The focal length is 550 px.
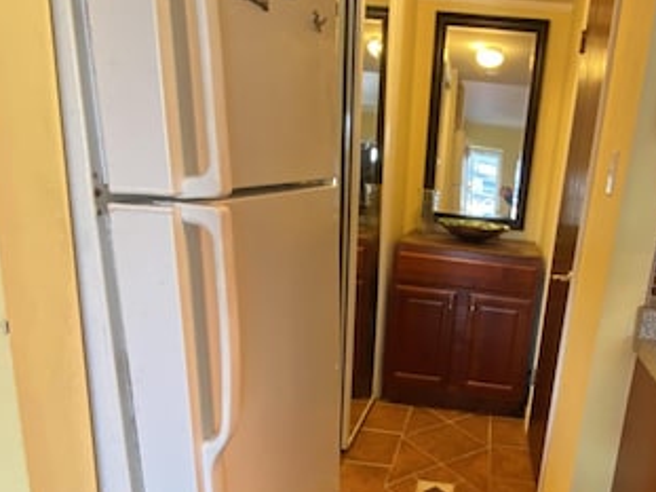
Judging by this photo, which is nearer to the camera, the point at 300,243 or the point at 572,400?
the point at 300,243

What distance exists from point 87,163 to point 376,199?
2.07 meters

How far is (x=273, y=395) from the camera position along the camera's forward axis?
1078 millimetres

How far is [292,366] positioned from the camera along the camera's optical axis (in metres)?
1.17

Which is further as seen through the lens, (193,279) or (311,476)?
(311,476)

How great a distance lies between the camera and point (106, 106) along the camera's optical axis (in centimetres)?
81

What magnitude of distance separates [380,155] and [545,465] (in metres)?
1.66

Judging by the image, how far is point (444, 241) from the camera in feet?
9.81

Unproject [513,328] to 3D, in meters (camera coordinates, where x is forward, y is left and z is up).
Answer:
(2.72, -0.99, -0.44)

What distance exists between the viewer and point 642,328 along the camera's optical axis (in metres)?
1.26

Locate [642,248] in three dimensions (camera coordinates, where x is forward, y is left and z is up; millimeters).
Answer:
(1263, -800, -2)

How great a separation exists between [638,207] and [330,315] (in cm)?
83

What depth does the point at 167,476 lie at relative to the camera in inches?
33.5

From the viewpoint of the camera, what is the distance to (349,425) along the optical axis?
2634 mm

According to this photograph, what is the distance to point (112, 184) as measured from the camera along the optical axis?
820 mm

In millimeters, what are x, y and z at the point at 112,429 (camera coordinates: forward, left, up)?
(859, 300, -275)

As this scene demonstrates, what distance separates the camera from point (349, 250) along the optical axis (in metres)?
2.35

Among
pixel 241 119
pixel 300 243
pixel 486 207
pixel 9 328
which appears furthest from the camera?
pixel 486 207

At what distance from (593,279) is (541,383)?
1.03 m

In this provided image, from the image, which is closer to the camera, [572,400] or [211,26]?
[211,26]

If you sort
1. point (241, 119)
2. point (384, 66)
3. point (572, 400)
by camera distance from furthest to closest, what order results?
point (384, 66) → point (572, 400) → point (241, 119)

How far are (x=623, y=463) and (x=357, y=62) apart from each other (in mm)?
1789

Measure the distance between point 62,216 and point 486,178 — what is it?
2.86 metres
